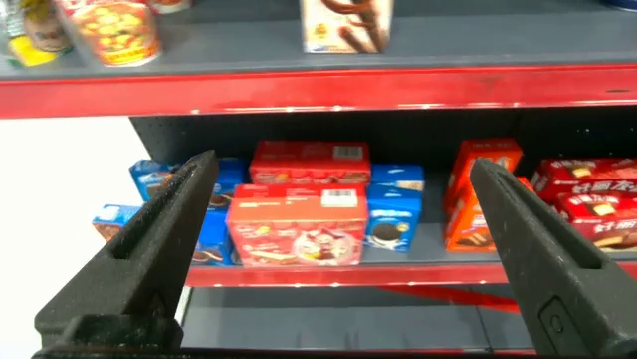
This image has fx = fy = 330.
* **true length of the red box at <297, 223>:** 22.4 cm.
